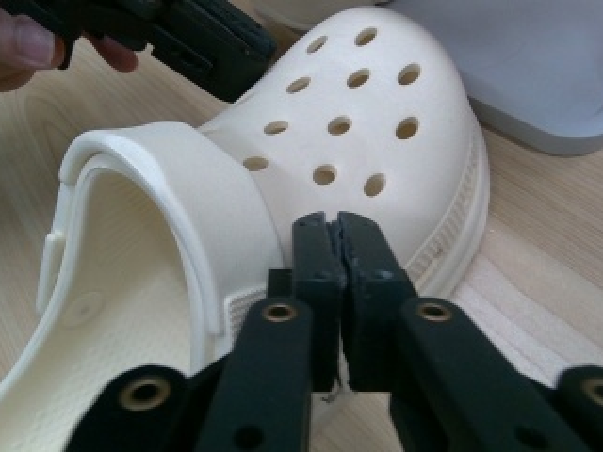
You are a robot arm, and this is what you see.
Is the point at (166,55) further back in the scene than the point at (511,413)? (Y/N)
Y
What's the depth of the point at (521,23) in this frame? Reply in plain English.
The z-distance from the camera to the point at (521,23) is 8.0 inches.
What's the range from the camera to the point at (328,379)? Reply in plain English.
From where the picture was taken, the point at (328,379) is about 3.1 inches away.
Estimate how far from the lens the point at (168,194) is. Reply in plain English.
Looking through the camera, the point at (168,194) is about 3.2 inches away.
Looking at this photo, what's the depth of the point at (200,32)? Reply in plain English.
The depth of the point at (200,32) is 5.6 inches.
